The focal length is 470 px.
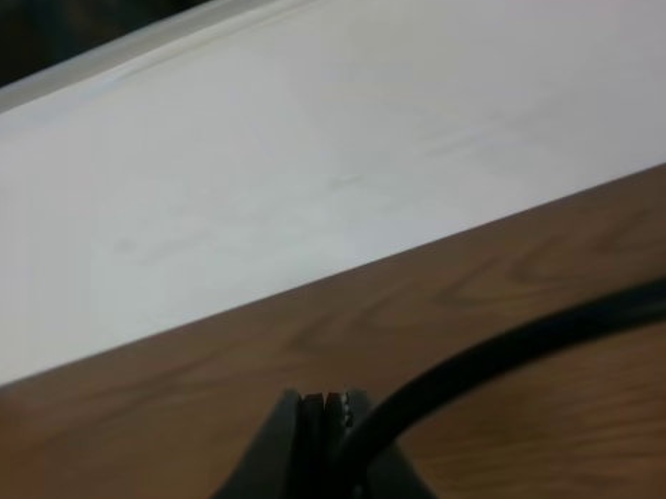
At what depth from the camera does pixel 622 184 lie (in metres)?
0.631

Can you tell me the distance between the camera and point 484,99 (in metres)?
0.534

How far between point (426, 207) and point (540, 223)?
154mm

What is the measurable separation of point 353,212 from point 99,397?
43.6 cm

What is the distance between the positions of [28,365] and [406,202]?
62.2 cm

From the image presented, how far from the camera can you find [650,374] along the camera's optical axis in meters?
0.450

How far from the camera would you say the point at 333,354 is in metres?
0.577

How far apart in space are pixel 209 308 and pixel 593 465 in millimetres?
502

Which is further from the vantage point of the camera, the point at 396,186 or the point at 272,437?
the point at 396,186

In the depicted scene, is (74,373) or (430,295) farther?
(74,373)

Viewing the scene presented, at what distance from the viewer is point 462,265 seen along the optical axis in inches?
24.24

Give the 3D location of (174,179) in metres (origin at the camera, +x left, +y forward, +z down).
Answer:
(0.185, 0.540, -0.082)

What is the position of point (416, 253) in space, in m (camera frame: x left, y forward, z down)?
(-0.116, 0.655, 0.006)

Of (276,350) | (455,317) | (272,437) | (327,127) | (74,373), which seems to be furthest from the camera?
(74,373)

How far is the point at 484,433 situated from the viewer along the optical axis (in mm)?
457

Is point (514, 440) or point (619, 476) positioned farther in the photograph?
point (514, 440)

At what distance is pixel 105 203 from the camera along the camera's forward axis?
1.799 ft

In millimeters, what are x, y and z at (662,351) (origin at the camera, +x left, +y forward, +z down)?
(-324, 462, 101)

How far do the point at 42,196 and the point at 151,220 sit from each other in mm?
123

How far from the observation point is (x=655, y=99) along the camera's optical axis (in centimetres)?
56.7

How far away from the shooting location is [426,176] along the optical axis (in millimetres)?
589

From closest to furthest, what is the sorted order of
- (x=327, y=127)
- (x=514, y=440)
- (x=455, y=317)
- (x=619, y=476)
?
(x=619, y=476) → (x=514, y=440) → (x=327, y=127) → (x=455, y=317)

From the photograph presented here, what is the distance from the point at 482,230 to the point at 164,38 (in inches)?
17.99
